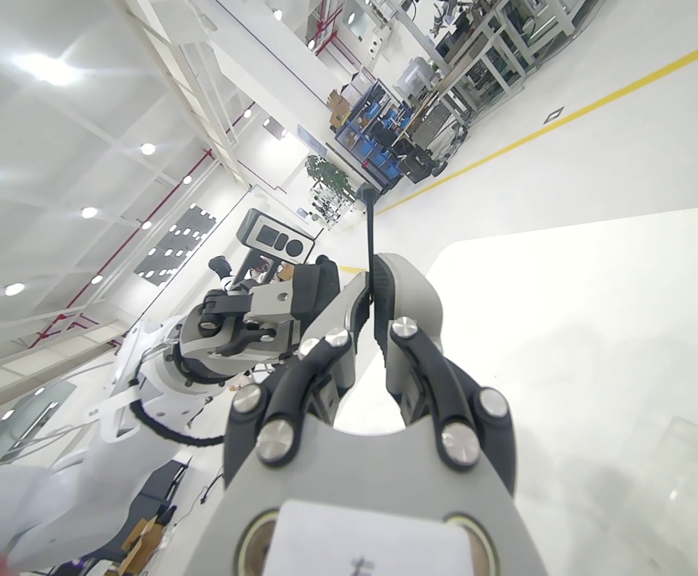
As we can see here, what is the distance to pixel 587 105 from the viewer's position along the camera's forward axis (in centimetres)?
168.1

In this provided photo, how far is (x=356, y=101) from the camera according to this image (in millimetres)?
4763

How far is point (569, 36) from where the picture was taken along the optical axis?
2583 mm

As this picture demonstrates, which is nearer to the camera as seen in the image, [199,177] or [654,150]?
[654,150]

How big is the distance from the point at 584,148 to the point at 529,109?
1.207 meters

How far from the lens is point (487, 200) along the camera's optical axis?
2024 millimetres

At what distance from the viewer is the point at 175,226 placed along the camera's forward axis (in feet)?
23.482

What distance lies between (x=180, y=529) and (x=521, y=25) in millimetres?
7022

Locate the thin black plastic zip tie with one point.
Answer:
(372, 233)

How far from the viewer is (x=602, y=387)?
0.767 ft

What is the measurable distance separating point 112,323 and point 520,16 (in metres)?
10.499

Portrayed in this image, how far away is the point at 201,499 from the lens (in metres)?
2.823

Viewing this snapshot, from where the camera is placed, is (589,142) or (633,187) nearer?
(633,187)

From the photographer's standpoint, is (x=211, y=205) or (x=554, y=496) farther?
(x=211, y=205)

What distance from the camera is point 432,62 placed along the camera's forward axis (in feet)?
12.183

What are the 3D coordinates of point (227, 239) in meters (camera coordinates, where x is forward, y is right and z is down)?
(7.451, -4.378, -0.935)

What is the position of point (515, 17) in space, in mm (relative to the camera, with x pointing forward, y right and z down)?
(2827, 1693, -2929)

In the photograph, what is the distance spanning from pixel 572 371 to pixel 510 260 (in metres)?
0.212
